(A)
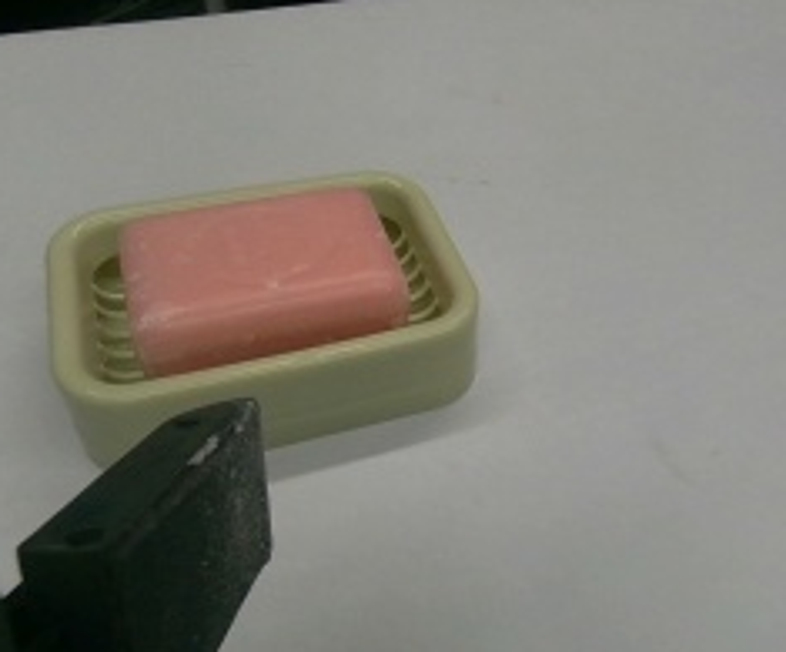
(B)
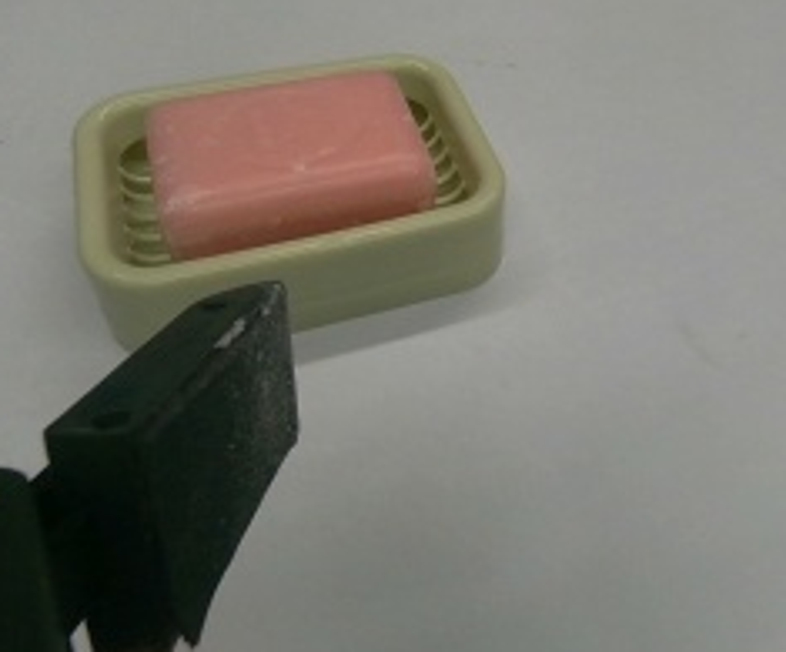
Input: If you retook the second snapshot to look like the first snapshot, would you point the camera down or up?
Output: up
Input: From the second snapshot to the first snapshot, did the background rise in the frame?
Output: no
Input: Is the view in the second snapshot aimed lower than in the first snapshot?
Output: yes
